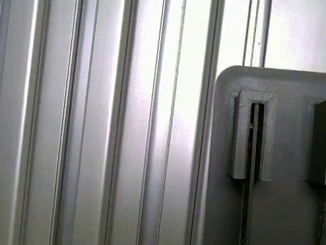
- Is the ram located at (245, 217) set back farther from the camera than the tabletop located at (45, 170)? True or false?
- false
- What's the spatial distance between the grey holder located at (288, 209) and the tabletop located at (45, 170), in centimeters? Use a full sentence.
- The vector from the grey holder located at (288, 209) to the tabletop located at (45, 170) has a length of 11.3 centimeters.
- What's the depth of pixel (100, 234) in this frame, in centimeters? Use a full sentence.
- Pixel (100, 234) is at a depth of 17.7 centimeters.
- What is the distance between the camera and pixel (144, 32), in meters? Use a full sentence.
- The camera is separated from pixel (144, 32) by 0.185 meters.
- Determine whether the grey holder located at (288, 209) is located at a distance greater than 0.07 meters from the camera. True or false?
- true
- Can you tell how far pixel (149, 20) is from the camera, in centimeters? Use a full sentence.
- The estimated depth of pixel (149, 20) from the camera is 18.6 centimeters.
